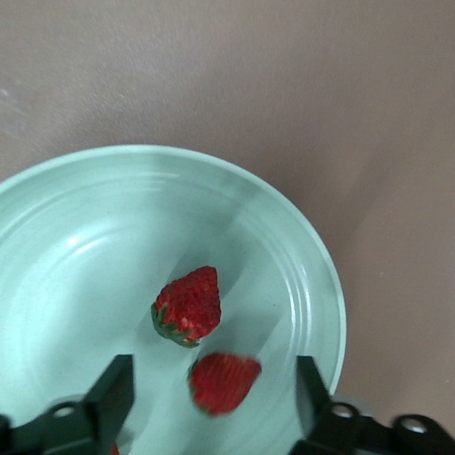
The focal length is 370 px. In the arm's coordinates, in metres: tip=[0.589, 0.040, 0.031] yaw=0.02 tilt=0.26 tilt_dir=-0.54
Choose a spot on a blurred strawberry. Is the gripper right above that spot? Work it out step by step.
Blurred strawberry: at (224, 381)
Going straight down, the gripper lands at: (206, 338)
Offset right in the picture ≈ 0.007 m
Offset up in the picture ≈ -0.018 m
Picture right, in the arm's axes = (cos(yaw), sin(yaw)) = (cos(0.02), sin(0.02)) = (1.000, 0.020)
Picture up, in the arm's axes = (-sin(yaw), cos(yaw)) = (-0.020, 1.000)
Move = offset right * picture right + offset up * picture up = 0.007 * (1.000, 0.020) + (-0.018) * (-0.020, 1.000) = (0.007, -0.018) m
Goal = tip + move = (0.589, 0.040) + (0.007, -0.018) = (0.596, 0.022) m
Length of the move = sqrt(0.007^2 + (-0.018)^2) = 0.019 m
Lined up (within 0.02 m)? 0.019 < 0.02, so yes
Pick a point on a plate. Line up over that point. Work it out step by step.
Plate: at (45, 238)
Going straight down, the gripper lands at: (206, 338)
Offset right in the picture ≈ -0.071 m
Offset up in the picture ≈ 0.058 m
Picture right, in the arm's axes = (cos(yaw), sin(yaw)) = (cos(0.02), sin(0.02)) = (1.000, 0.020)
Picture up, in the arm's axes = (-sin(yaw), cos(yaw)) = (-0.020, 1.000)
Move = offset right * picture right + offset up * picture up = -0.071 * (1.000, 0.020) + 0.058 * (-0.020, 1.000) = (-0.072, 0.057) m
Goal = tip + move = (0.589, 0.040) + (-0.072, 0.057) = (0.517, 0.097) m
Length of the move = sqrt((-0.072)^2 + 0.057^2) = 0.092 m
Lined up before moving (within 0.02 m)? 0.092 >= 0.02, so no
